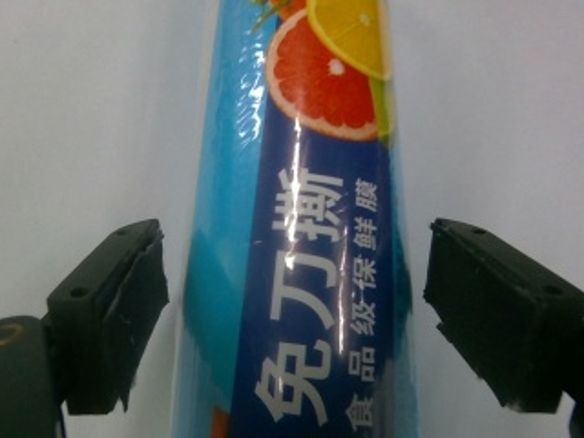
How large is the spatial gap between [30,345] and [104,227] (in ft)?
0.262

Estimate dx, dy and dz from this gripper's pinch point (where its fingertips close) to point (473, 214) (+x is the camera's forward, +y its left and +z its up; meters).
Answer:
(0.046, -0.070, 0.009)

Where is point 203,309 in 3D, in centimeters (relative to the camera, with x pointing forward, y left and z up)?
(7.4, 1.7, -1.7)

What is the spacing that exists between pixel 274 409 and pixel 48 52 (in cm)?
15.3

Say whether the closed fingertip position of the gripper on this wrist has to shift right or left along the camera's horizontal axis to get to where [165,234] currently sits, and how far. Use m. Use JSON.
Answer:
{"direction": "left", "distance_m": 0.044}

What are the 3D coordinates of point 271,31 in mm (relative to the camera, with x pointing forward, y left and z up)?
(82, 5, 39)

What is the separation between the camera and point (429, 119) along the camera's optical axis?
16.8cm

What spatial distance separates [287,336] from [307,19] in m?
0.078

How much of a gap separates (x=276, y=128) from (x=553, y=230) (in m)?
0.139

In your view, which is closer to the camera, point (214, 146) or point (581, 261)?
point (214, 146)

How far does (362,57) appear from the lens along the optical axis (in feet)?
0.333

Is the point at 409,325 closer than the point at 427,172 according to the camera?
Yes

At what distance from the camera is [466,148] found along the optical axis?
0.548ft

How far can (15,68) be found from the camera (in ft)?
0.465

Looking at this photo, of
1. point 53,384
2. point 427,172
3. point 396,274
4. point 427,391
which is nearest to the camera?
point 53,384

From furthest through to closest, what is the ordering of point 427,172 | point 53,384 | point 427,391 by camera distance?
point 427,172 > point 427,391 > point 53,384

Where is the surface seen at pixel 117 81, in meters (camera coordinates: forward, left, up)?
(0.148, 0.068, 0.053)

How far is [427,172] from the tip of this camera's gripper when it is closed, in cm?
7.6

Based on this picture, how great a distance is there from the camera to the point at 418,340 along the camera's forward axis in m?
0.144

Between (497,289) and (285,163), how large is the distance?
4.6 centimetres

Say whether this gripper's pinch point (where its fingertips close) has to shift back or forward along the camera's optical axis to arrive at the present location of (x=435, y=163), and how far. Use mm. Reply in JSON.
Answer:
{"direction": "forward", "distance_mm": 49}

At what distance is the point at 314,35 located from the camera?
0.324 ft

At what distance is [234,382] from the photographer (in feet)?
0.223

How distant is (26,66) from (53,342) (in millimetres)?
128

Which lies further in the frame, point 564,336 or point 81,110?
point 81,110

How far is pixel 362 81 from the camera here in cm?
9.9

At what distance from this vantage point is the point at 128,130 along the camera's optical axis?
14.4 cm
